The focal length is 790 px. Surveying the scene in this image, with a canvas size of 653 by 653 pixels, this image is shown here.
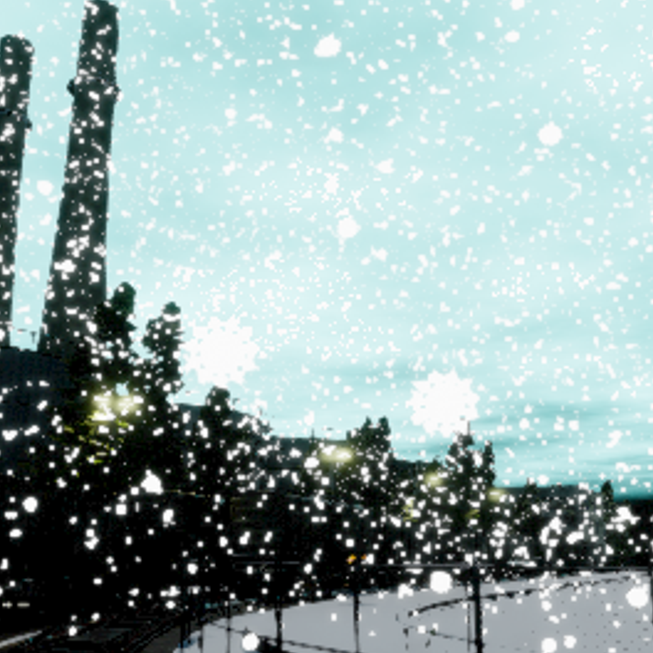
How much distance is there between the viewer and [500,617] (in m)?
31.7

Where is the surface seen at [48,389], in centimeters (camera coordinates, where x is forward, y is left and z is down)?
(4519, 1593, 368)

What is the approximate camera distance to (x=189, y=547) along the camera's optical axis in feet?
123

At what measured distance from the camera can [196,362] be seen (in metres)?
1.38

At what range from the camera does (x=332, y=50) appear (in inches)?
238

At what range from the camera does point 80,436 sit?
39.4 meters

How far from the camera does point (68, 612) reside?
96.3 ft

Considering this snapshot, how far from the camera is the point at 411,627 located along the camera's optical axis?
934 inches

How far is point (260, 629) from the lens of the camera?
909 inches

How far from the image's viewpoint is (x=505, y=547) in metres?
72.5

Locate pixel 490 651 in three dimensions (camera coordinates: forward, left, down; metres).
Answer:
(17.65, -3.68, 7.32)

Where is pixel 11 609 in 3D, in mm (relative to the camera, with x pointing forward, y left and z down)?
(29440, 11809, 10634)
